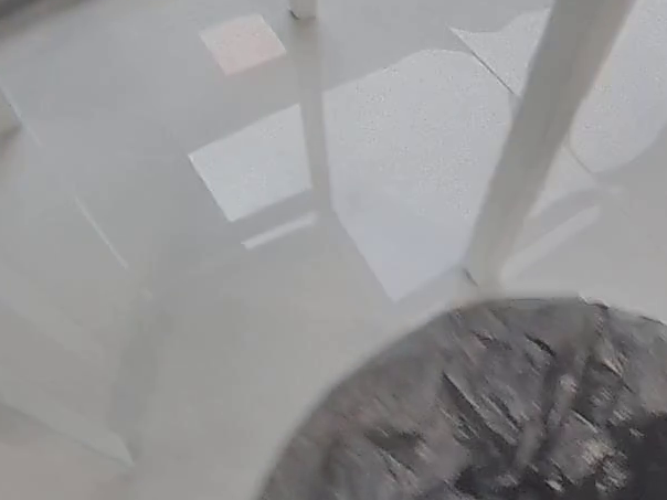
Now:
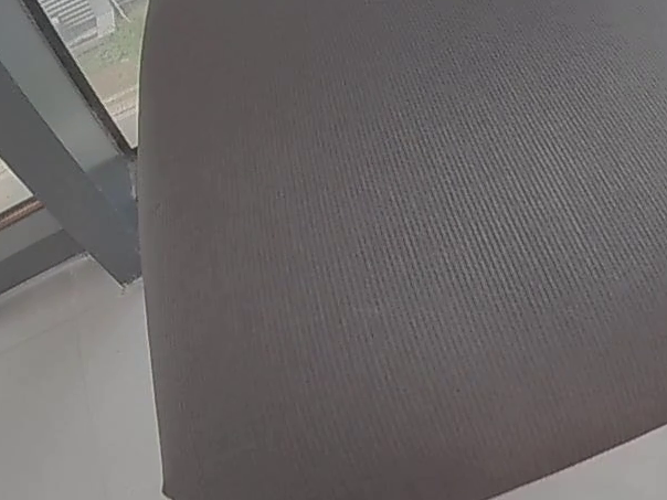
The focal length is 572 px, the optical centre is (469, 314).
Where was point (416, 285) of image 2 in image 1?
out of view
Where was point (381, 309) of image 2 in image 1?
out of view
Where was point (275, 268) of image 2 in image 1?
out of view
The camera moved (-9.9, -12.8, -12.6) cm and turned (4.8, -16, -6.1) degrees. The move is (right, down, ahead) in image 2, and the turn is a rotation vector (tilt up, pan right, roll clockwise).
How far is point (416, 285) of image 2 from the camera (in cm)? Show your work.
Match in image 1: out of view, so can't triangulate
Depth ≈ 18.5 cm
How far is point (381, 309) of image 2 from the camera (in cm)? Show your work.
Match in image 1: out of view, so can't triangulate
Depth ≈ 18.1 cm
